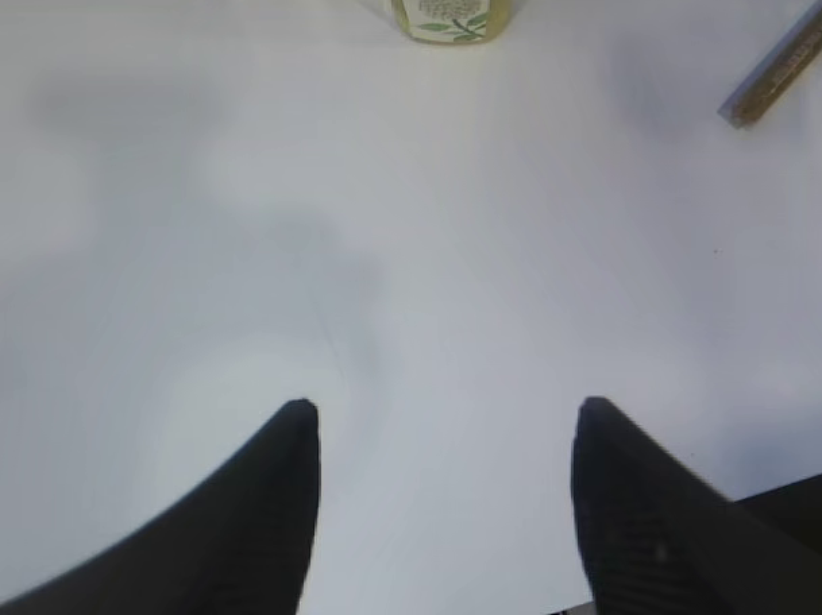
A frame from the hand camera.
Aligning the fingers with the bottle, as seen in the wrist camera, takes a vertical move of 76 mm up.
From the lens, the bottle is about 302 mm away.
